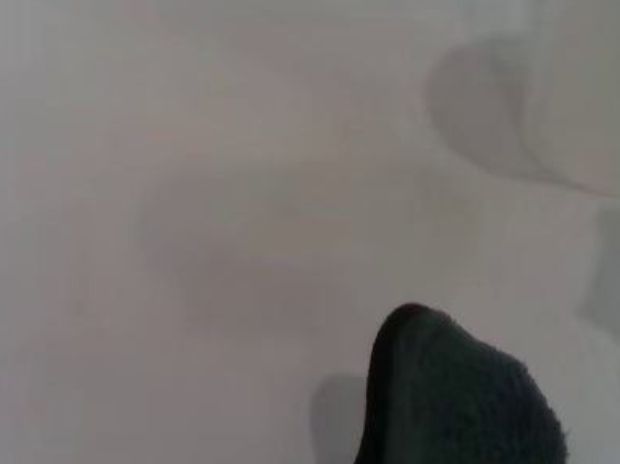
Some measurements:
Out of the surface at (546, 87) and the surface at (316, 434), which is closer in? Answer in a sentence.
Between the surface at (546, 87) and the surface at (316, 434), the one closer to the camera is the surface at (316, 434).

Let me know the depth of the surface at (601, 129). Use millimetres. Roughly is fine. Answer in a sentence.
Seen from the camera, the surface at (601, 129) lies at a depth of 296 mm.

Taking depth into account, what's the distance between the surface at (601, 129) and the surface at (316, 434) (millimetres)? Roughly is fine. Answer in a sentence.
From the surface at (601, 129) to the surface at (316, 434) it is 125 mm.

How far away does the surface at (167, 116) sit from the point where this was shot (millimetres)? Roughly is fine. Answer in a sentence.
Relative to the camera, the surface at (167, 116) sits at a depth of 325 mm.

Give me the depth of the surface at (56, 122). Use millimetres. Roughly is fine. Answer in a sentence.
The surface at (56, 122) has a depth from the camera of 319 mm.

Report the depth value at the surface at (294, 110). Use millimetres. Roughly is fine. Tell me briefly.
The camera depth at the surface at (294, 110) is 332 mm.

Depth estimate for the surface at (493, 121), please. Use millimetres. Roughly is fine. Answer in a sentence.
The camera is separated from the surface at (493, 121) by 337 mm.

